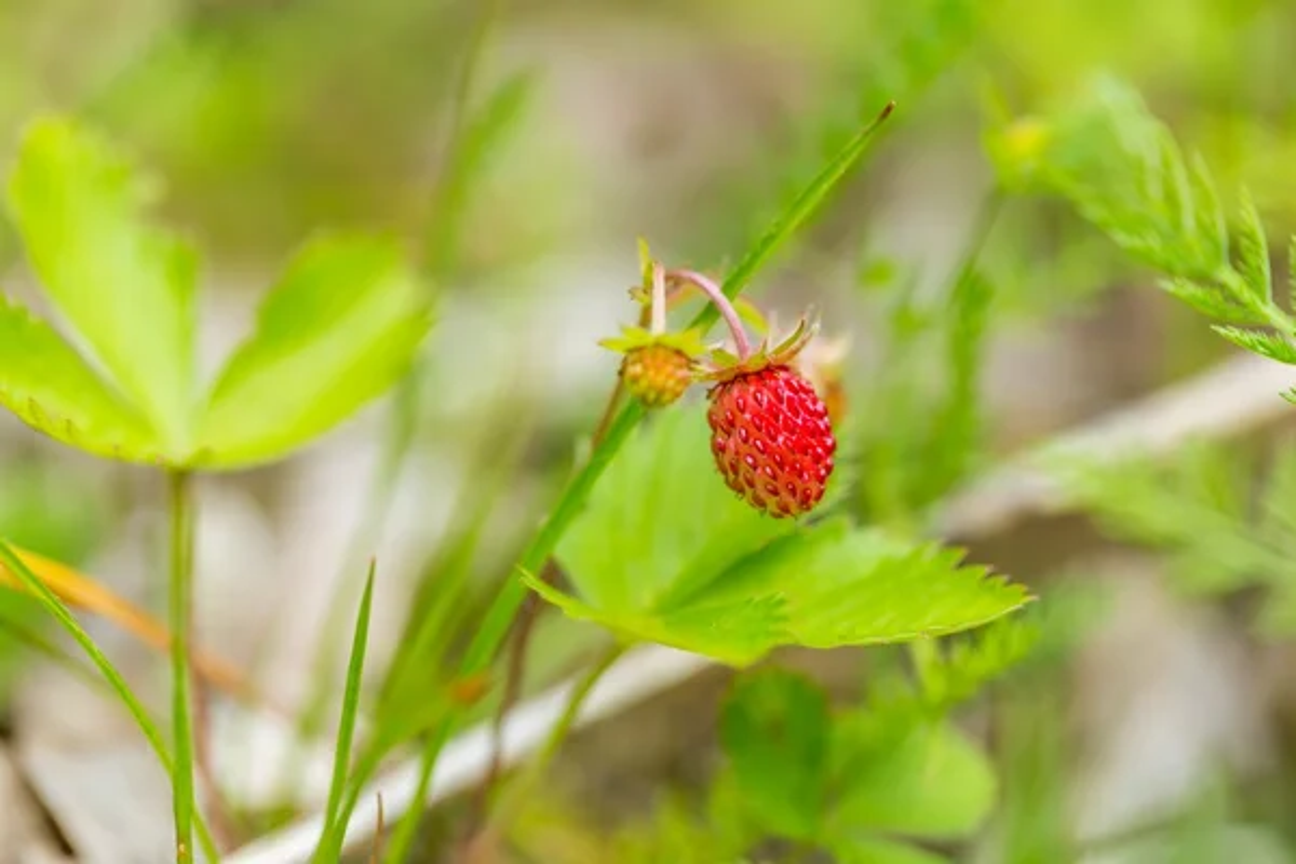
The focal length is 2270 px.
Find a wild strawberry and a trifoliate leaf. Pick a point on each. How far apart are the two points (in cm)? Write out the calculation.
Wild strawberry: at (770, 426), depth: about 18.3 cm
Trifoliate leaf: at (748, 567), depth: about 19.8 cm
Gap across the image: about 1.2 cm
Depth gap = 19.8 - 18.3 = 1.5 cm
Straight-line distance = sqrt(gap across the image^2 + depth gap^2) = sqrt(1.2^2 + 1.5^2) = 1.9 cm
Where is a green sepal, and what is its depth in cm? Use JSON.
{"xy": [649, 340], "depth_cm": 18.1}
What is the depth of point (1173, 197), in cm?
21.3
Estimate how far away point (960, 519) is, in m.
0.279
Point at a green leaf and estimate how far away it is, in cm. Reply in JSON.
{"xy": [865, 586], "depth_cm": 19.0}
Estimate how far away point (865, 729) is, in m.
0.220
